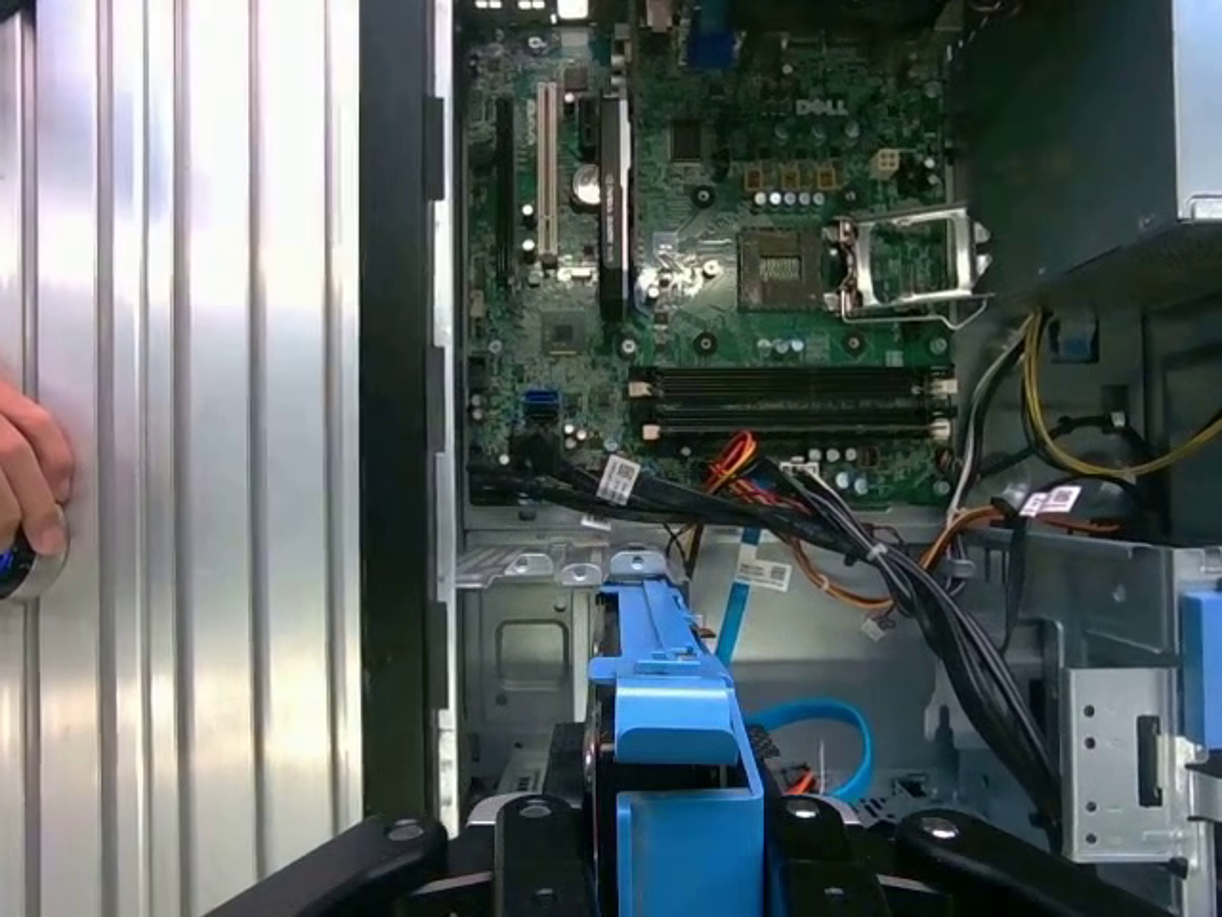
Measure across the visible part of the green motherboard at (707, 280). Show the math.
Physical span ≈ 20.0 cm
Edge pixels: (707, 69), (707, 461)
Span in the image = 461 − 69 = 392 px
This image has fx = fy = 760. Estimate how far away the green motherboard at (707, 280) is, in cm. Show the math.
Depth = focal length × physical span ÷ span in the image = 760 × 20.0 ÷ 392 = 38.8 cm
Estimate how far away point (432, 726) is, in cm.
22.4
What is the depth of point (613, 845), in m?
0.11
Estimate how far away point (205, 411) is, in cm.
39.3
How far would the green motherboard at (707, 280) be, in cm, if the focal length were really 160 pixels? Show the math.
Depth = focal length × physical span ÷ span in the image = 160 × 20.0 ÷ 392 = 8.2 cm
